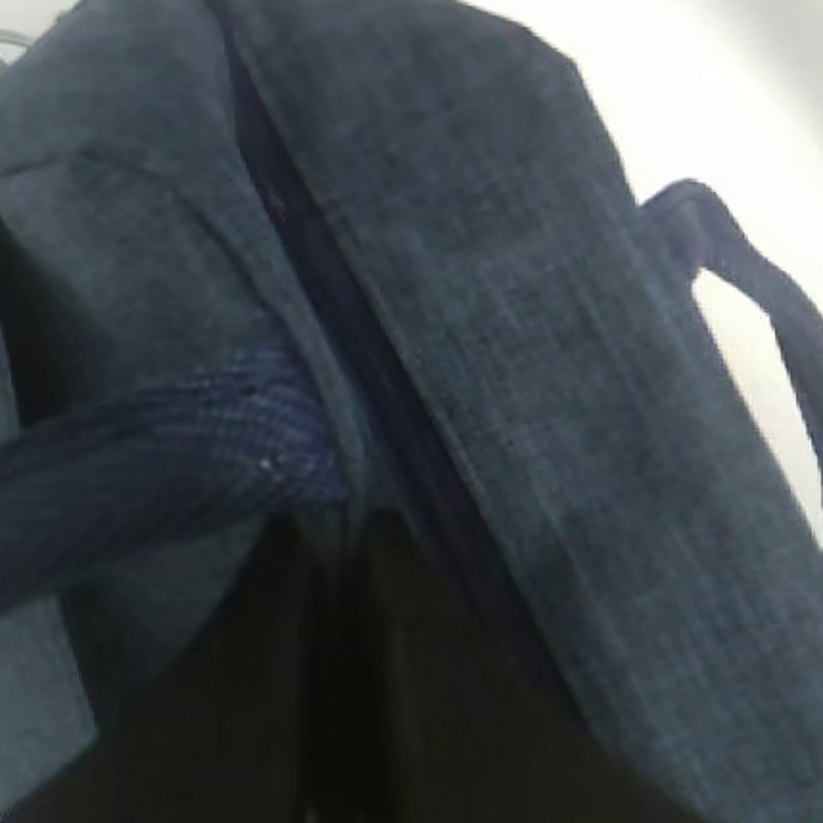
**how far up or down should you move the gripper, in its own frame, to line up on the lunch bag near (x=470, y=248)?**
0.039 m up

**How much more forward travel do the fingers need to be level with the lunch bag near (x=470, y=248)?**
0.019 m

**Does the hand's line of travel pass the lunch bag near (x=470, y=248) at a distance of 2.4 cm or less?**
No

